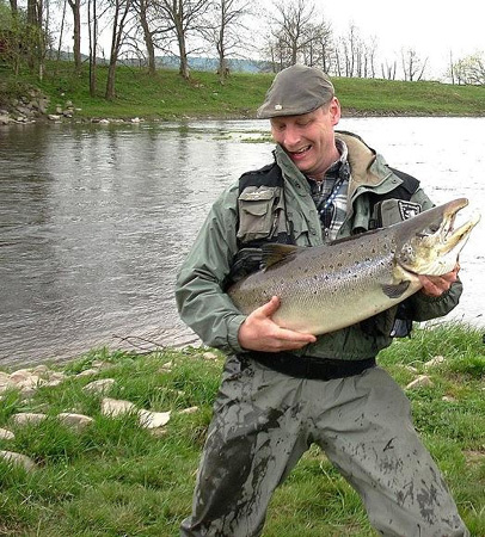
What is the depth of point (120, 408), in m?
4.814
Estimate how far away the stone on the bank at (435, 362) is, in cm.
637.7
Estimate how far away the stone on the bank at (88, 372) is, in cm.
600.0
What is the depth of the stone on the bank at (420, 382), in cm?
564.1
